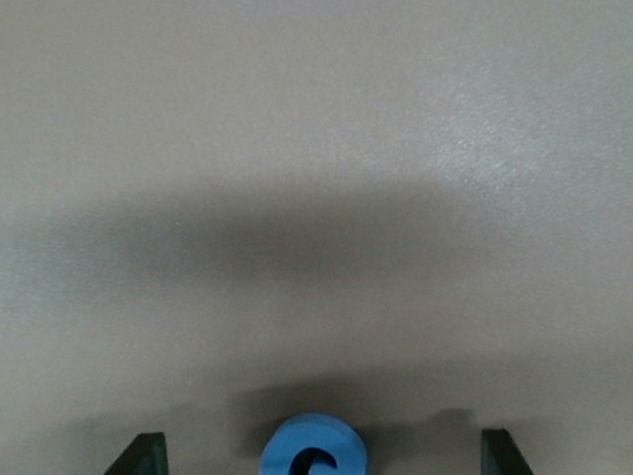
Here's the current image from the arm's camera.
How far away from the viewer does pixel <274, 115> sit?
16.0 cm
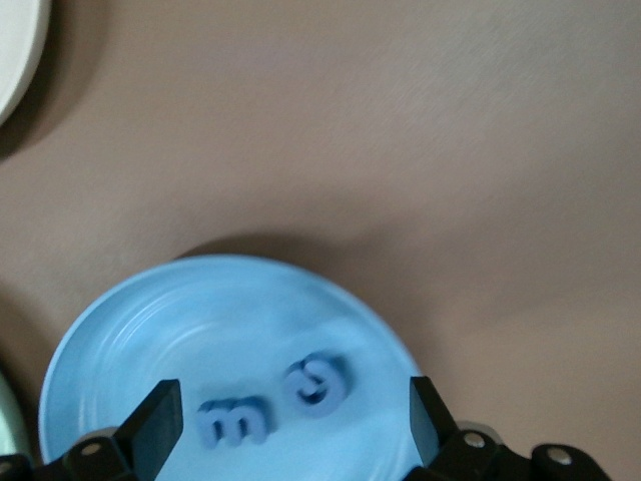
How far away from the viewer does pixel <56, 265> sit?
20.6 cm
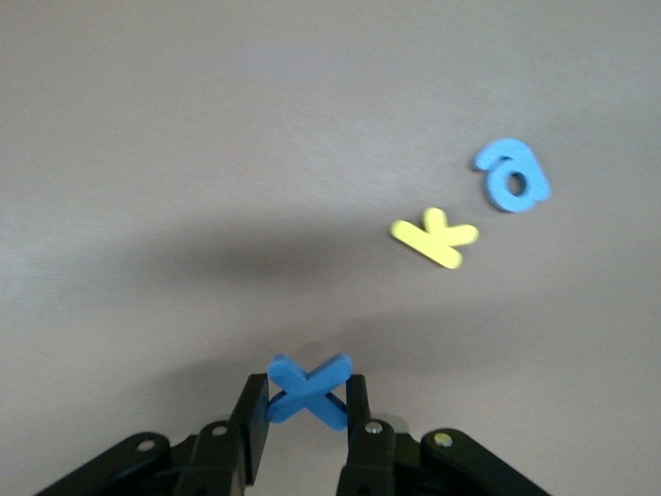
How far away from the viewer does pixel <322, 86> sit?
17.8 cm
